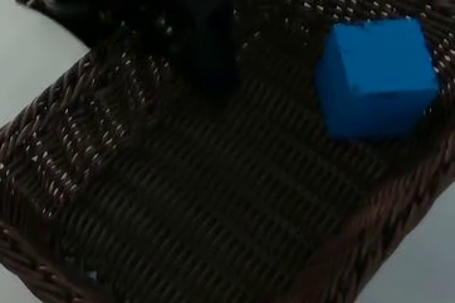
### Suppose the length of the basket at <221, 233> minus the length of the big blue block at <375, 76> came out above zero. Must something have gone wrong?
no

### To blur out the big blue block at <375, 76> for privacy, which half of the image can stay sharp, right or left?
left

